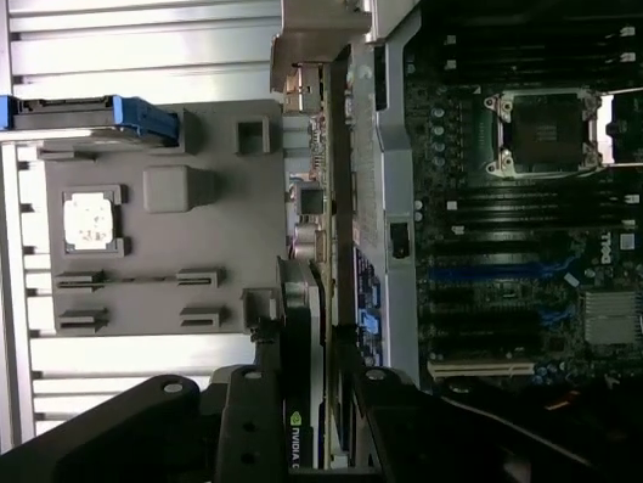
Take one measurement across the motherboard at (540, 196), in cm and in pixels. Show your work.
Physical span ≈ 30.6 cm
Opposite edges: (535, 27), (547, 385)
Span in pixels = √((547 - 535)² + (385 - 27)²) = 358 px
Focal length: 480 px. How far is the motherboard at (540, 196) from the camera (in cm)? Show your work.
Distance from the camera = focal length × physical span / span in pixels = 480 × 30.6 / 358 = 41.0 cm
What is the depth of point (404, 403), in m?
0.097
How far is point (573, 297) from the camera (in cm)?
41.0
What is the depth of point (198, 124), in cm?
43.5
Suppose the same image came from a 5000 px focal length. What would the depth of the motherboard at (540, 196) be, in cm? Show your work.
Distance from the camera = focal length × physical span / span in pixels = 5000 × 30.6 / 358 = 427.4 cm
